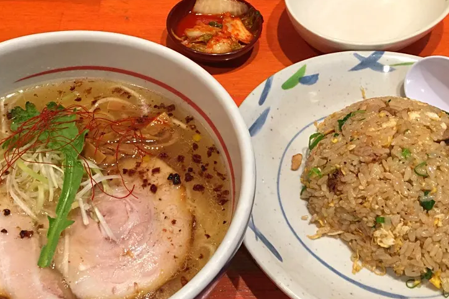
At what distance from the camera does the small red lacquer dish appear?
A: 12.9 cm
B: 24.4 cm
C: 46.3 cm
C
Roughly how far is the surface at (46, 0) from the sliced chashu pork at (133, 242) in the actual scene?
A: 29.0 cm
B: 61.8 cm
A
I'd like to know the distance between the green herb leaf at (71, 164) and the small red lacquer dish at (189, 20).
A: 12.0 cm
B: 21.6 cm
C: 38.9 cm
B
